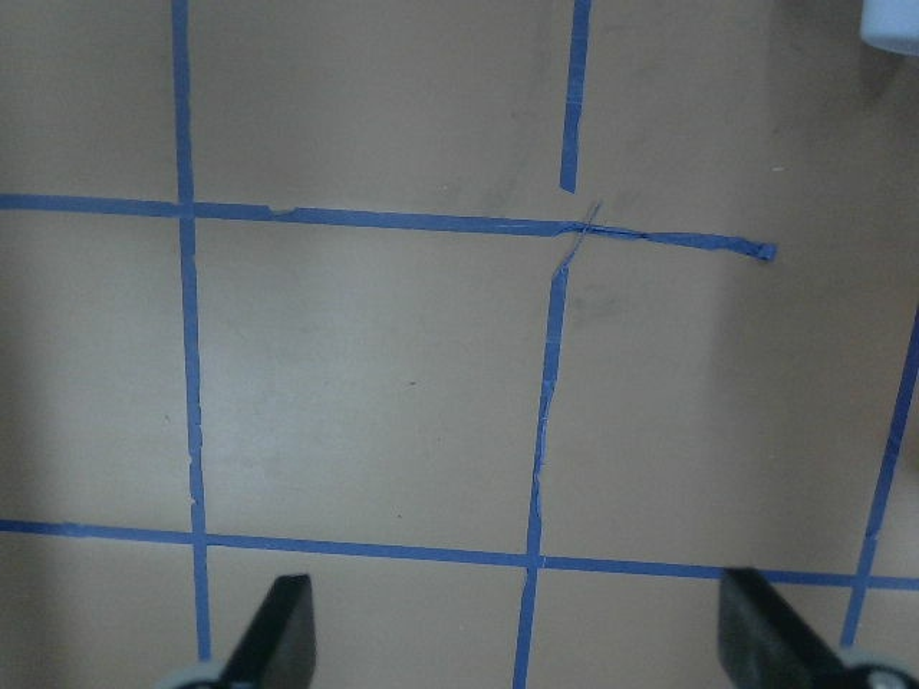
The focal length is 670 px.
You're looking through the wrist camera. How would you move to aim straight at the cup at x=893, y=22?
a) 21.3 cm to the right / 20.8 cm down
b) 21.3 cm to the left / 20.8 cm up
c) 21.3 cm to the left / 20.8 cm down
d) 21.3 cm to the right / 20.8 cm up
d
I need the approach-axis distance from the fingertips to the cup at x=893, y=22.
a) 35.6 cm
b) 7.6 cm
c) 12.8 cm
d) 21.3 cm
d
